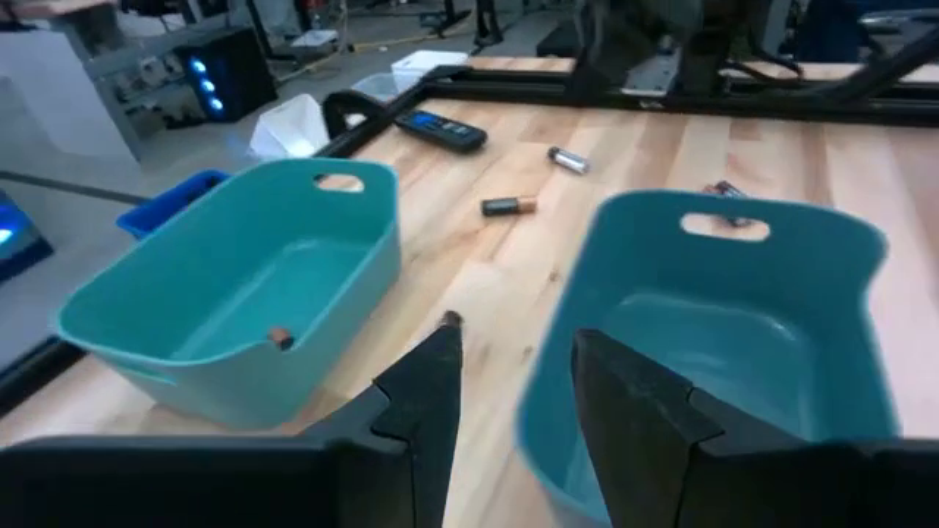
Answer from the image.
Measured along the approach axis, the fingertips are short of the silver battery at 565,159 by 15.8 inches.
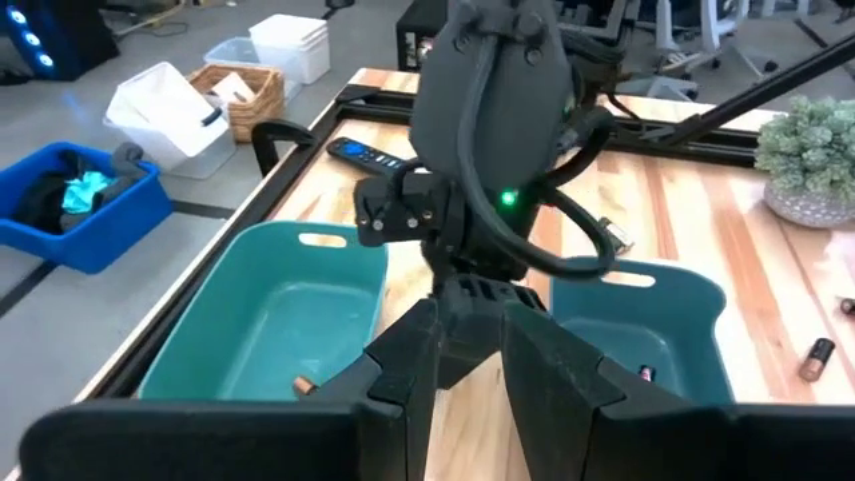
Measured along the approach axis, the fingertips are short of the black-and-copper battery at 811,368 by 9.0 inches.
